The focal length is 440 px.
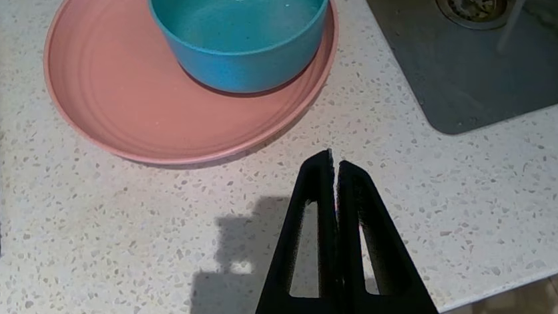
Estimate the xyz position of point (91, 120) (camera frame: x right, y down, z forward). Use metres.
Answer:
(-0.127, -0.024, 0.300)

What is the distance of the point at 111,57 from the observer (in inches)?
12.93

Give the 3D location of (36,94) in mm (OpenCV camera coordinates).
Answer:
(-177, -45, 325)

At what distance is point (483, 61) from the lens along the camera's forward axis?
1.827 ft

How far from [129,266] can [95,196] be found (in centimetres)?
5.5

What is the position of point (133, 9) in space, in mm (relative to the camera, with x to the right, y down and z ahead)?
(-112, -114, 346)

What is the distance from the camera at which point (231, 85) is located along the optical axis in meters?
0.294

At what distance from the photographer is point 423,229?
0.260 metres

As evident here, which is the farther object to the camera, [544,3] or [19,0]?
[544,3]

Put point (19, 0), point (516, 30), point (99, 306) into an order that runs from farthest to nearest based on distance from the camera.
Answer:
point (516, 30)
point (19, 0)
point (99, 306)

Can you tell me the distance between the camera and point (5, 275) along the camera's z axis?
268mm

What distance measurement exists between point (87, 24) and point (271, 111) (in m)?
0.162

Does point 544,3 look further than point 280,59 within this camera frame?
Yes

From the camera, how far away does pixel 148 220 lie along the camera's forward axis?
0.909 ft

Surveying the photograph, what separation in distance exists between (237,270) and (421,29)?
45.8 cm

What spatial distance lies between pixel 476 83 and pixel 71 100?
18.04 inches

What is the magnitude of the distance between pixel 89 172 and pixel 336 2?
8.74 inches

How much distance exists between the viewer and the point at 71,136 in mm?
308

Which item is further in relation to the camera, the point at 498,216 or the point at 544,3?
the point at 544,3

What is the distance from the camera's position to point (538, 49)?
1.838 ft

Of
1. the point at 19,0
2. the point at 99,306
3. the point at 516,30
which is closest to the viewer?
the point at 99,306

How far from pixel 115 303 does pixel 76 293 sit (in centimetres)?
2.6

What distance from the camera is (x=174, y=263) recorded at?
264 mm
